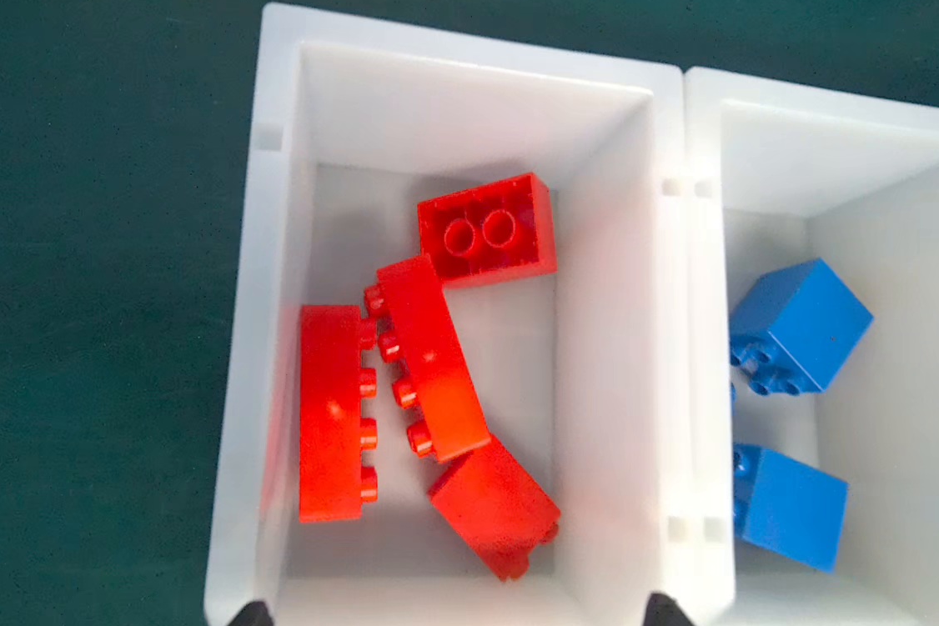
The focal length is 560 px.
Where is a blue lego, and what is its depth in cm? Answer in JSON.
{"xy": [796, 327], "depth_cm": 20.8}
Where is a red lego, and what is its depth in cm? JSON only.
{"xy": [485, 230], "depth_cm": 20.5}
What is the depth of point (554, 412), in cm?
22.3
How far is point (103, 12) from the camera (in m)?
0.216
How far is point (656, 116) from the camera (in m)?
0.166
